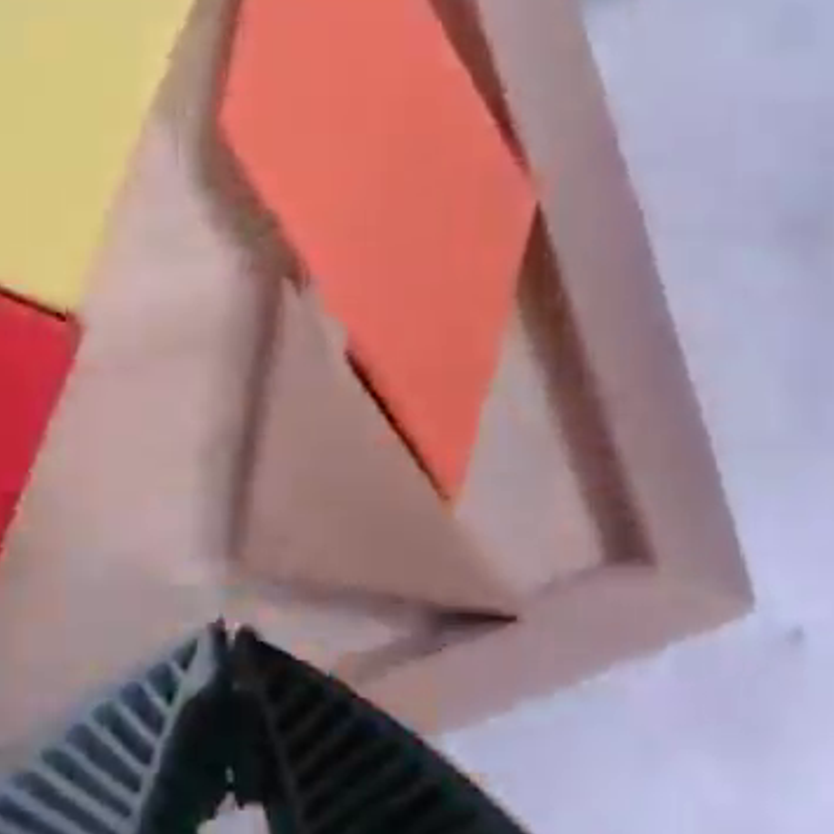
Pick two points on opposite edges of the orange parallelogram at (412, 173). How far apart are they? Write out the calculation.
True size ≈ 2.6 cm
Opposite edges: (290, 243), (506, 120)
Size in pixels = √((506 − 290)² + (243 − 120)²) = 249 px
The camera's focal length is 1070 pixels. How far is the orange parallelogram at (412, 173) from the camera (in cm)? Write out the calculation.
Depth = focal length × true size / size in pixels = 1070 × 2.6 / 249 = 11.2 cm
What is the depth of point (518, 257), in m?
0.115
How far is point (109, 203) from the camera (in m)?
0.111
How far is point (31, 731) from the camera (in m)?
0.132
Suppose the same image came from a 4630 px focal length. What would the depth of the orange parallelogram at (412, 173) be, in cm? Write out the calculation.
Depth = focal length × true size / size in pixels = 4630 × 2.6 / 249 = 48.3 cm
